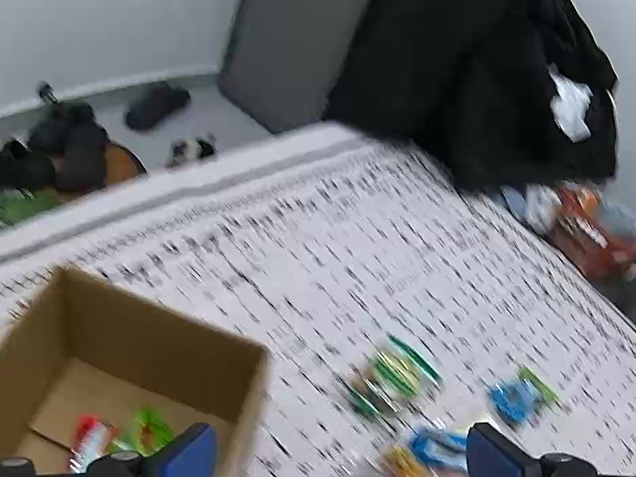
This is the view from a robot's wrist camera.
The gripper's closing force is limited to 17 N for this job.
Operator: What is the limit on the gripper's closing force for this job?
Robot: 17 N
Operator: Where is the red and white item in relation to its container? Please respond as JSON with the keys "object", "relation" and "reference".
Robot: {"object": "red and white item", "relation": "in", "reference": "cardboard box"}
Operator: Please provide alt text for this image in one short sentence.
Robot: A robot's wrist camera views a table with small colourful packets and an open box.
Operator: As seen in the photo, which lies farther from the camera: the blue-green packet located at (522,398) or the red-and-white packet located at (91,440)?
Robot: the blue-green packet
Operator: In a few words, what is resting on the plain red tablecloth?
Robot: The cloth is white with dark markings, not plain red; small packets rest on it.
